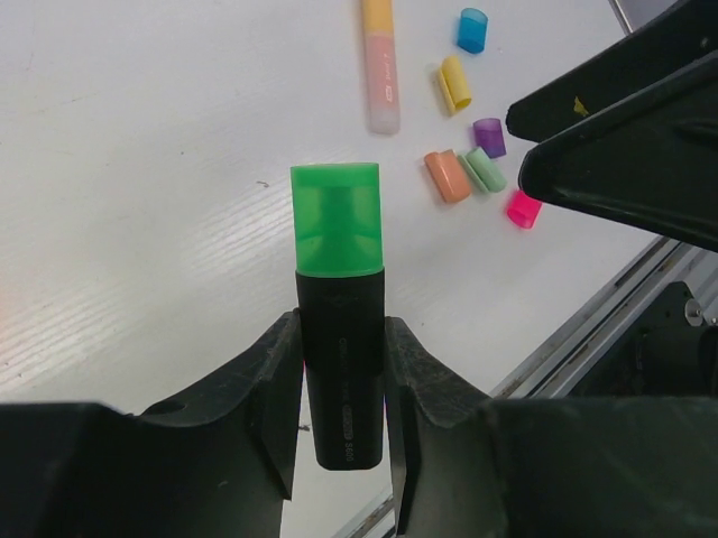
A grasp on the black highlighter near (342, 381) requires a jaw opening of about 2.6 centimetres.
From the camera's viewpoint, the closer of the black highlighter near (342, 381) and the pastel pen near (380, 67) is the black highlighter.
